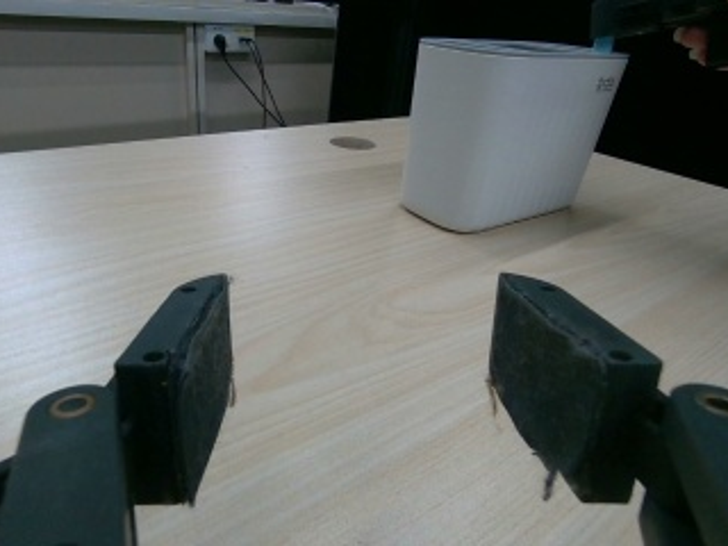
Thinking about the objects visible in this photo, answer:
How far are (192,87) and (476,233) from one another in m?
1.342

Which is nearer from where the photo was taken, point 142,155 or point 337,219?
point 337,219

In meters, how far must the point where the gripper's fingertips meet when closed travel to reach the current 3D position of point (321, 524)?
0.067

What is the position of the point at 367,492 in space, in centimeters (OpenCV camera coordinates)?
(0.1, 6.5, 14.7)

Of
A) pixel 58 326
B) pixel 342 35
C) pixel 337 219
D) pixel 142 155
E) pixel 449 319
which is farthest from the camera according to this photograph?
pixel 342 35

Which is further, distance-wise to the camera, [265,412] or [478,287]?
[478,287]

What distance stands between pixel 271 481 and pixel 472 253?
199 millimetres

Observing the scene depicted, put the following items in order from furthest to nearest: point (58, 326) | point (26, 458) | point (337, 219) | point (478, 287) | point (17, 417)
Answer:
point (337, 219), point (478, 287), point (58, 326), point (17, 417), point (26, 458)

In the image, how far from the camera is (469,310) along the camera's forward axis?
246 mm

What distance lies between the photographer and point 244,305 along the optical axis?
22.8cm

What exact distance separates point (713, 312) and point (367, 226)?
0.196m

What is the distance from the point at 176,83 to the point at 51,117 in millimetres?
353

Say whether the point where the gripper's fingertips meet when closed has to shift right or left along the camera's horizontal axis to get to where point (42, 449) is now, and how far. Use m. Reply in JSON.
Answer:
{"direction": "left", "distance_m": 0.037}

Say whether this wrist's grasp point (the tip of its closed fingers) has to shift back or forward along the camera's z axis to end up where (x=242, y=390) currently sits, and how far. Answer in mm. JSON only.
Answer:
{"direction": "forward", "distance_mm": 64}

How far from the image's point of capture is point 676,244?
354 mm

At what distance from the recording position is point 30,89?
1191mm

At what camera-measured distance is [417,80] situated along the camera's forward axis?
30.7cm

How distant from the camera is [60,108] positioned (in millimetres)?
1247

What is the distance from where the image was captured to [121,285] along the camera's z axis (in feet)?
0.759

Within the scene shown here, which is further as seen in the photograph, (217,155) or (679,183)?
(679,183)

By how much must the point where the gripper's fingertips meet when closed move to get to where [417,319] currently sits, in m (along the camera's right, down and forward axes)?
(0.024, 0.014, 0.120)

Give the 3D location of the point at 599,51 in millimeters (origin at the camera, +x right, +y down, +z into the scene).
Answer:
(163, -155, 357)

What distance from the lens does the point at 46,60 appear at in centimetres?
118.1

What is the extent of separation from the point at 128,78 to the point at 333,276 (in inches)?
52.94

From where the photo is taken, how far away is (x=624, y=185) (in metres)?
0.477

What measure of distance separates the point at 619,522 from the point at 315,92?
1.722 meters

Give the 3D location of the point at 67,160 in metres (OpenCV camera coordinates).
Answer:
(-0.249, -0.095, 0.393)
